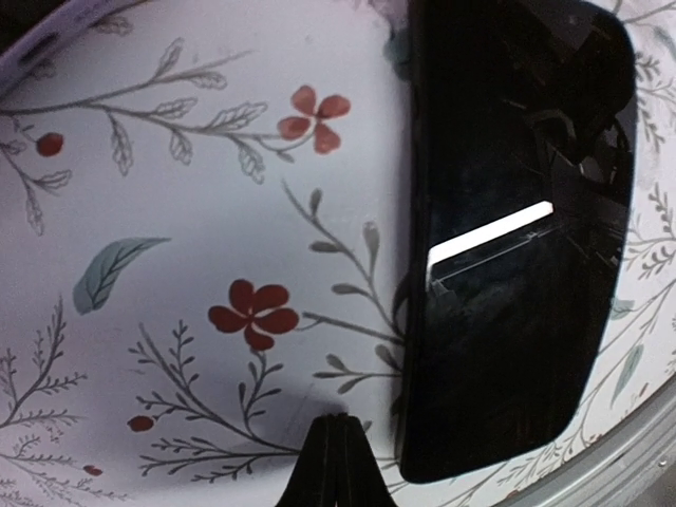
<question>Please compute the straight-line distance between pixel (549, 69) and pixel (293, 249). Give it in centimetres.</question>
<answer>7.6 cm</answer>
<question>Quick one: depth of pixel (549, 69) (centimetres)?</question>
<answer>6.9 cm</answer>
<question>How far into the scene is pixel (297, 282), counting from the camera (centimetres)?</question>
<answer>8.1 cm</answer>
<question>How far into the scene is pixel (95, 126), counting from the camera (centimetres)?</question>
<answer>6.4 cm</answer>
<question>What's the depth to pixel (293, 249) (centimetres)?</question>
<answer>7.9 cm</answer>
<question>Estimate the true distance between pixel (95, 126) and pixel (297, 282). Give it in centimetres.</question>
<answer>5.8 cm</answer>
<question>depth of pixel (525, 107)
Give it in centimetres.</question>
<answer>7.1 cm</answer>
